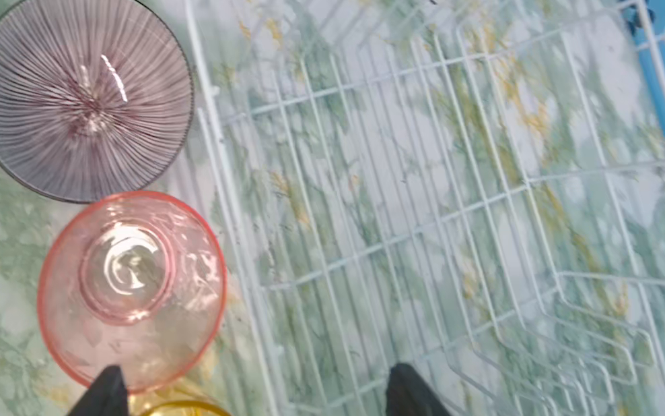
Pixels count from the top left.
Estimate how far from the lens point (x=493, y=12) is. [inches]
Roughly 17.4 in.
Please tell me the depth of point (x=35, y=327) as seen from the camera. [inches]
Maybe 10.1 in.
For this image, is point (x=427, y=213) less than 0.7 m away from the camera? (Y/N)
Y
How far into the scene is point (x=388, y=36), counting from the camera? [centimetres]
Close to 38.3 cm.
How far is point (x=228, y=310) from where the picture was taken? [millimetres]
Around 314 mm.
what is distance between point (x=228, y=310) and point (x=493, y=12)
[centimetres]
Just about 35.2 cm.
